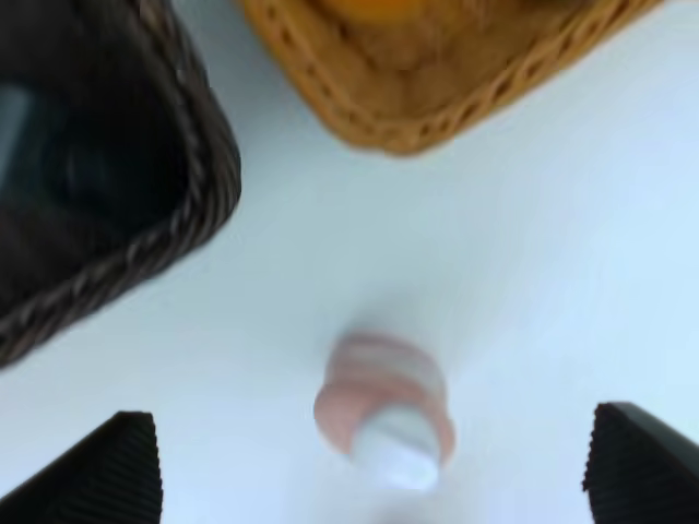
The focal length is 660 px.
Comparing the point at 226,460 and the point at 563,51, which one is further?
the point at 226,460

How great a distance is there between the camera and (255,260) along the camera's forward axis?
0.29 metres

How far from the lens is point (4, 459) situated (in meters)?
0.30

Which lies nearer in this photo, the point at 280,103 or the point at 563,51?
the point at 563,51

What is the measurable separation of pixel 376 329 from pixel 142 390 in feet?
0.36

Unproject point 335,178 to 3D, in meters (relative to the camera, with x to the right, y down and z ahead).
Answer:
(-0.008, -0.038, 0.291)

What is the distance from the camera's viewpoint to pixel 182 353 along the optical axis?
298 millimetres

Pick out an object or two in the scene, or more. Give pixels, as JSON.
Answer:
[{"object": "pink white-capped bottle", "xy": [381, 406]}]

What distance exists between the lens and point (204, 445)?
302 millimetres

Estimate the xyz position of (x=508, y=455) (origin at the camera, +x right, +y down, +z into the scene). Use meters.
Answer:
(0.069, 0.085, 0.299)

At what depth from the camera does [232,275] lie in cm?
29.5

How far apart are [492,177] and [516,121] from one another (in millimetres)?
26

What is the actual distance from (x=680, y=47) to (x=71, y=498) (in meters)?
0.29

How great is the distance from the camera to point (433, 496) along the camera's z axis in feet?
0.99

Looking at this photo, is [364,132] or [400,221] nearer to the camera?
[364,132]

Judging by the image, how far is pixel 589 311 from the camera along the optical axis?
294 millimetres

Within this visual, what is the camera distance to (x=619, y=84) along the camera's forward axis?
285mm

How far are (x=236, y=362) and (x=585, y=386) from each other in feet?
0.51
